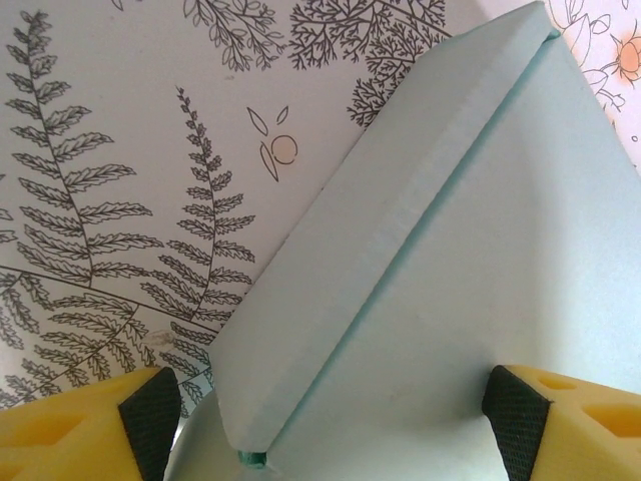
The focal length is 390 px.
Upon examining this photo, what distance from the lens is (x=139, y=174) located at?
0.089m

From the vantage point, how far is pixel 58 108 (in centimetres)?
8.0

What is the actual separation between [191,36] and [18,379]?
0.087m

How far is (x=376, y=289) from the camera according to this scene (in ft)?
0.242

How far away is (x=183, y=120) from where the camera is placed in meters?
0.090

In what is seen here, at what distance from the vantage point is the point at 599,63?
0.143m

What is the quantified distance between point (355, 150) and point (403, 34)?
0.037 meters

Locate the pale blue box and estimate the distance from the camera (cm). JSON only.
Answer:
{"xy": [451, 251], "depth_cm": 7.9}

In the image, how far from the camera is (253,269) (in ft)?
0.345

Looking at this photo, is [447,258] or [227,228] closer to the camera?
[447,258]

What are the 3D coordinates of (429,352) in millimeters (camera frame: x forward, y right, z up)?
(82, 22, -23)

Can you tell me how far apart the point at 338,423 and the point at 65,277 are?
0.223ft

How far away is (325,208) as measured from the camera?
9.6 cm

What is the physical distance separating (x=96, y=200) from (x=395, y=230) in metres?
0.066

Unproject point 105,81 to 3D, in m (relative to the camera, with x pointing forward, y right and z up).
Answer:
(0.082, -0.047, 0.034)

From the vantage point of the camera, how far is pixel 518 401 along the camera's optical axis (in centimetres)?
7.8
